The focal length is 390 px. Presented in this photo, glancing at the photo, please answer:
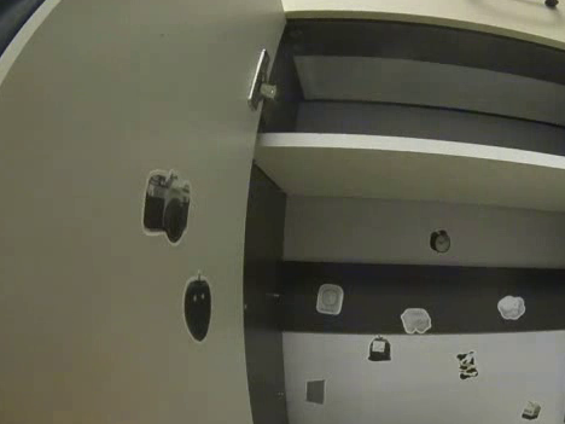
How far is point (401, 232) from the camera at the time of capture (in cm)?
57.5

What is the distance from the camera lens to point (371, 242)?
58.1cm

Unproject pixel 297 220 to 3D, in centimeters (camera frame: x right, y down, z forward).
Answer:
(2.3, 1.5, 60.5)

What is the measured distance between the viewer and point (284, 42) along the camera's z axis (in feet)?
1.35

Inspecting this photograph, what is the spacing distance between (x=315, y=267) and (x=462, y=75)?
382 millimetres

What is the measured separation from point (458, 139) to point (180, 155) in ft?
1.66

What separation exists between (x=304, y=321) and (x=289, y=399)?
150mm

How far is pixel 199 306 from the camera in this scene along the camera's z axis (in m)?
0.23

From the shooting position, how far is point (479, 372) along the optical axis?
1.671 ft

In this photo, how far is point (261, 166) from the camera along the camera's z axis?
16.52 inches

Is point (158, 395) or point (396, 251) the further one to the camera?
point (396, 251)

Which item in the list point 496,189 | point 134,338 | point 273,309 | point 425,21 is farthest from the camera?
point 273,309

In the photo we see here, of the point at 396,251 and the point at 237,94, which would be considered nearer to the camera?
the point at 237,94

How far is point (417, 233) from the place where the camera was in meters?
0.57

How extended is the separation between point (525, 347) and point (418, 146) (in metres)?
0.45

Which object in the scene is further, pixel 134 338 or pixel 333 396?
pixel 333 396

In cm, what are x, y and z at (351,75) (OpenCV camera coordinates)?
(8.0, -21.8, 51.2)

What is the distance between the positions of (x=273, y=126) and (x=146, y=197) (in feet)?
0.90

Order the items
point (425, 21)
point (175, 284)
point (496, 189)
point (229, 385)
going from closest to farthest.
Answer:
point (175, 284), point (229, 385), point (425, 21), point (496, 189)

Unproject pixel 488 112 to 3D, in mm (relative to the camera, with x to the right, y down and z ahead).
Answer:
(318, -198, 554)

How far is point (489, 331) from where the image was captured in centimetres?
51.9

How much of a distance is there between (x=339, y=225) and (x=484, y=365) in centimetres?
35.2

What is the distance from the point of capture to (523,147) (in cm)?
55.0
